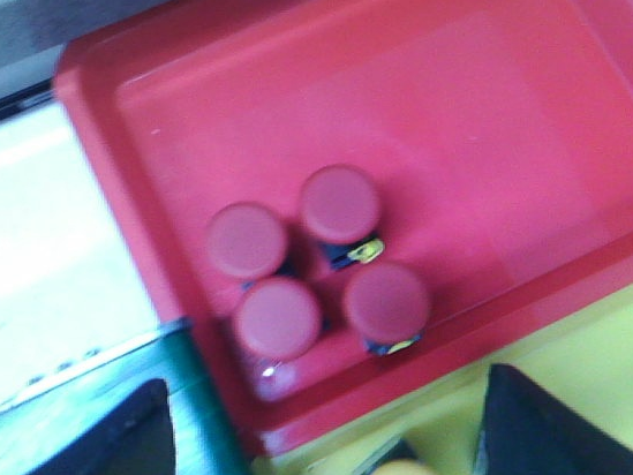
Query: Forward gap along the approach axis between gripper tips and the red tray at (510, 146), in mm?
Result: 243 mm
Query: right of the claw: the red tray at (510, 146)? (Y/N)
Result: Y
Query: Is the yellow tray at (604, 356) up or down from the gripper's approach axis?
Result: down
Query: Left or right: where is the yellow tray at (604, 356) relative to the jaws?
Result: right
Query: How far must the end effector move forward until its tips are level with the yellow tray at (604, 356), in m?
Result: 0.182 m
